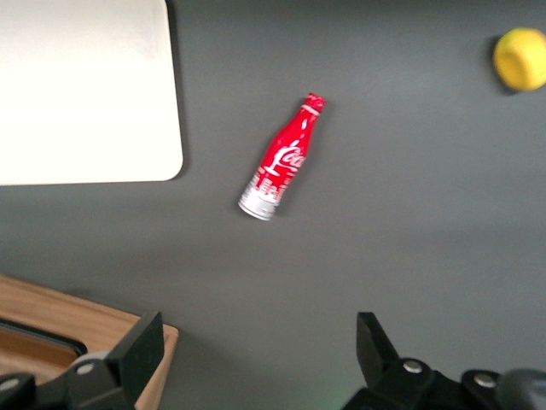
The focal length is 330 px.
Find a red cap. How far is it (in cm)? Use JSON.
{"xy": [316, 102], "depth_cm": 44.0}
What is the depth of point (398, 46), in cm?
45.3
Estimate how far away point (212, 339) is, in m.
0.578
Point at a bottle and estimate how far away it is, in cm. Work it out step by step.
Location: (285, 155)
Edge pixels: (251, 214), (319, 95)
Apparent size = sqrt((319 - 251)**2 + (214 - 95)**2) = 137 px
Actual size ~ 18.6 cm
Distance = focal length * actual size / apparent size = 330 * 18.6 / 137 = 44.8 cm
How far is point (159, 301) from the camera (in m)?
0.558
